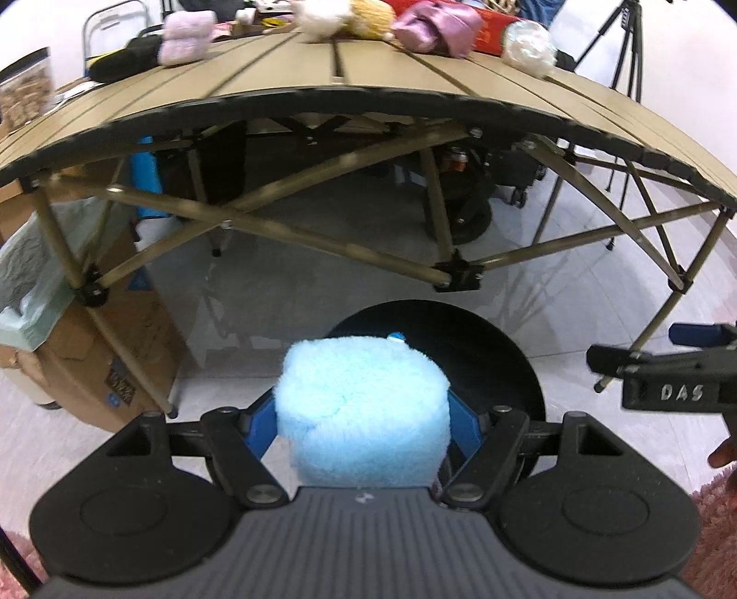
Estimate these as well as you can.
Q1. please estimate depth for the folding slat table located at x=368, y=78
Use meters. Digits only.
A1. 0.137

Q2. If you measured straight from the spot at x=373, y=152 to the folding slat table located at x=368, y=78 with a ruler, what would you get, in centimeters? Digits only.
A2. 9.1

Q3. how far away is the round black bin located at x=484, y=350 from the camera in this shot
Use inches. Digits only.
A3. 13.6

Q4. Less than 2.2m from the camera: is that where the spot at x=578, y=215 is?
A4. Yes.

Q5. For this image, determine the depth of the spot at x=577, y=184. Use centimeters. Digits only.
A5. 23.1

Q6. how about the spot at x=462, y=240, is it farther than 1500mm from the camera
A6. No.

